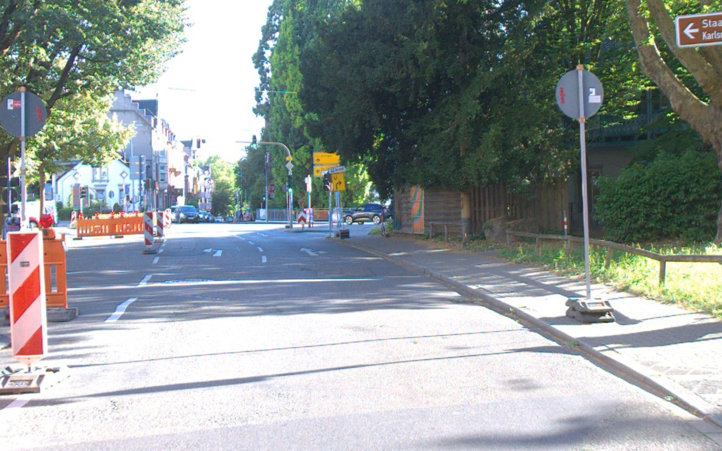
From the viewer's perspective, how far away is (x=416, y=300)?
45.1 ft

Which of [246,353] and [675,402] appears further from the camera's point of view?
[246,353]

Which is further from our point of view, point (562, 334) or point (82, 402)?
point (562, 334)

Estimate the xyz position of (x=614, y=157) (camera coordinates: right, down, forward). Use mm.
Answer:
(10833, -2769, 38231)

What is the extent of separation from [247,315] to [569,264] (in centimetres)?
801

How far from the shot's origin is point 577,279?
49.8ft

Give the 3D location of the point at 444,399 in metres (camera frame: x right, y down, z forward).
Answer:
(0.63, 1.24, 6.76)

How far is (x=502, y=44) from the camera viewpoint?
26205 millimetres

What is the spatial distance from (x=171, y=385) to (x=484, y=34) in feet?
76.3

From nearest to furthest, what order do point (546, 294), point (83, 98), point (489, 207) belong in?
point (546, 294)
point (489, 207)
point (83, 98)

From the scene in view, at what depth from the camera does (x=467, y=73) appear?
29163 millimetres

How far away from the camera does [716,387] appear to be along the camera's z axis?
679cm

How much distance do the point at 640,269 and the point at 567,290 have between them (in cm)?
129

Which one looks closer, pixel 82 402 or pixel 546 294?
pixel 82 402

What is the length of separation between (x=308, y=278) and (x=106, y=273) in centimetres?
541

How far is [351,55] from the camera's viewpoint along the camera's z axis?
3040 cm

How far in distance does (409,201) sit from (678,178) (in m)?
12.9

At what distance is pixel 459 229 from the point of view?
3146cm

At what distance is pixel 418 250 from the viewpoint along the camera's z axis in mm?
25301

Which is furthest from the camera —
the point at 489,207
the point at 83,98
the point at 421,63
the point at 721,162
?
the point at 83,98

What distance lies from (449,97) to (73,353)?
20536 millimetres

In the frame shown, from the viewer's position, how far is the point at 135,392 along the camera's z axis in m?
7.44

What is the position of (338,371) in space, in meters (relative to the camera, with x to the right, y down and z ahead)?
(-0.20, 1.23, 8.03)
